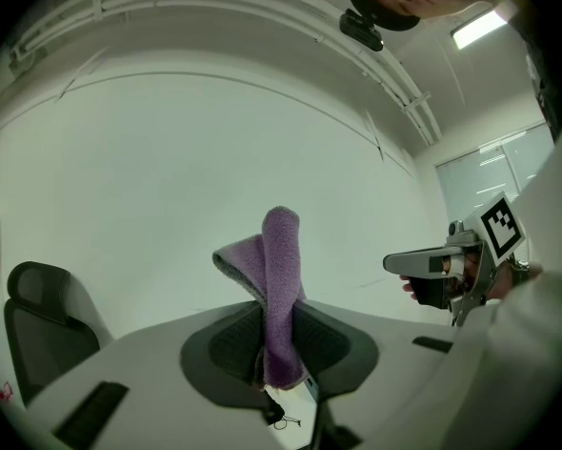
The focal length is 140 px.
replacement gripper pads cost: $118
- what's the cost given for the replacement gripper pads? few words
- $118
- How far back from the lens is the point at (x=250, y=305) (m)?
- 0.093 m
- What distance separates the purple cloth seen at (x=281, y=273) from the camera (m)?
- 0.099 m
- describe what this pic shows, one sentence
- A wide-angle gripper view shows dark jaws holding a purple cloth in front of a big white wall or board, with a black chair at left and another gripper device at right.
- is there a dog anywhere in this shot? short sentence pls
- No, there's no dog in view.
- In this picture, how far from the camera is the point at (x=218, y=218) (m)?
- 0.450 m
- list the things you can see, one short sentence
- I can see a purple cloth, gripper jaws, a black chair, a device with a square black-and-white marker, pipes and a ceiling light.
